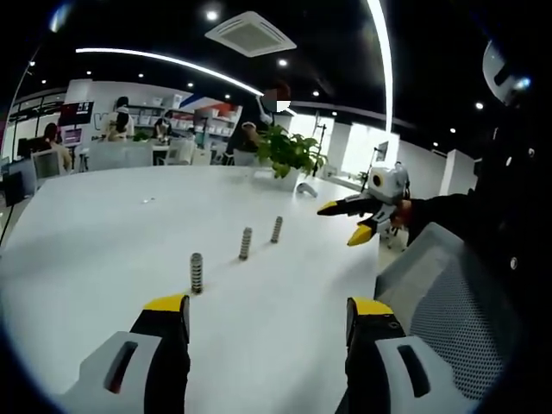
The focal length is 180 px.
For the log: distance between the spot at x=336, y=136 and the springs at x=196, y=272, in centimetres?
approx 548.1 centimetres
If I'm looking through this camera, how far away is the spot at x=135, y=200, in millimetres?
Roughly 420 millimetres from the viewpoint.
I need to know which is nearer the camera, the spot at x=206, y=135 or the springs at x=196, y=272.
The springs at x=196, y=272 is nearer.
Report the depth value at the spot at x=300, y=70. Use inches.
It's about 117.7 inches away.
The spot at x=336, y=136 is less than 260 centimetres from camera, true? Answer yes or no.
no
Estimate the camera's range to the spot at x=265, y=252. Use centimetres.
Looks like 34.4 centimetres.
